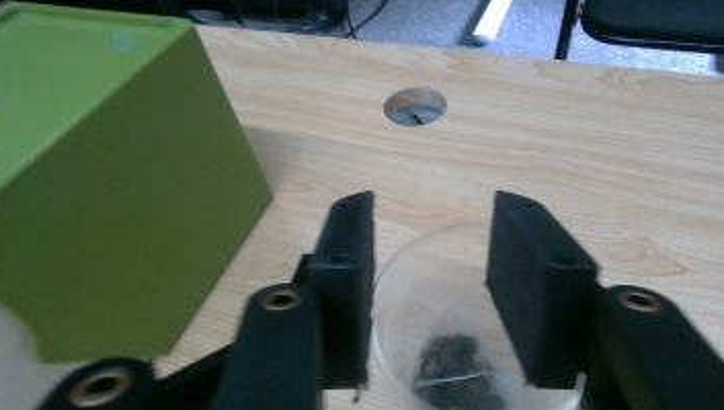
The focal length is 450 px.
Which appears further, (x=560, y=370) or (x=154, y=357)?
(x=154, y=357)

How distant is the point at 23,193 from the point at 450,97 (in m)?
0.283

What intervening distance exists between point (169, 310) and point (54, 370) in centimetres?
5.7

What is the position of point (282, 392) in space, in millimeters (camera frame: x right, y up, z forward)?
(-9, -22, 52)

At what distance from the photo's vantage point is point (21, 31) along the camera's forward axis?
0.818 feet

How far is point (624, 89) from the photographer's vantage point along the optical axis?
33.0cm

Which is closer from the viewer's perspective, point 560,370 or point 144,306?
point 560,370

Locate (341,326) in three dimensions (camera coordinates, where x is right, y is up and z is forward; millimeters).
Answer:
(-3, -21, 76)

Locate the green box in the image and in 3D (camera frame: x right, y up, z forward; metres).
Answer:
(87, 160), at (-0.108, 0.017, 0.183)

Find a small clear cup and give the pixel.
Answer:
(472, 361)

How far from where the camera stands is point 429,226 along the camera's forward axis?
0.276 m

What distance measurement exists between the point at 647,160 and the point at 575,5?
651mm

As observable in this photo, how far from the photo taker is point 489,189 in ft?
0.946

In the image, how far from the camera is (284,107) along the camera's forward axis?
1.252 feet

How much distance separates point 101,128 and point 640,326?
197mm

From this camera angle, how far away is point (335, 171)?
32.2cm

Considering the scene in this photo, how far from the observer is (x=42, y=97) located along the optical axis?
0.200 m

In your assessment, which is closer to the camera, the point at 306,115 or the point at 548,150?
the point at 548,150

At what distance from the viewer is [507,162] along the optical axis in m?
0.301
